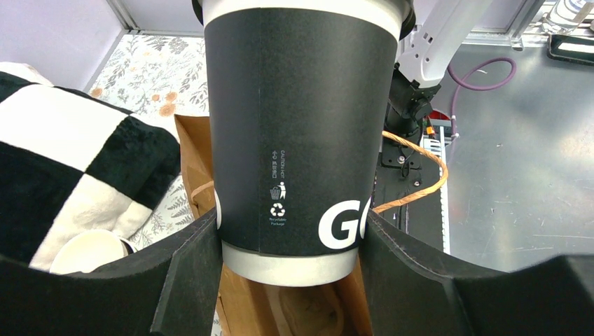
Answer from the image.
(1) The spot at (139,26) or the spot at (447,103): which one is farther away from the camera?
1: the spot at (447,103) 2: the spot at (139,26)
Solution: 2
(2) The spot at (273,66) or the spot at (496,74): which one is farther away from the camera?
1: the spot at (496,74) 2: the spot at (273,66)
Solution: 1
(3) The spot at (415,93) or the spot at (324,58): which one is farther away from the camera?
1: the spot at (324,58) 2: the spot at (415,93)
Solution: 2
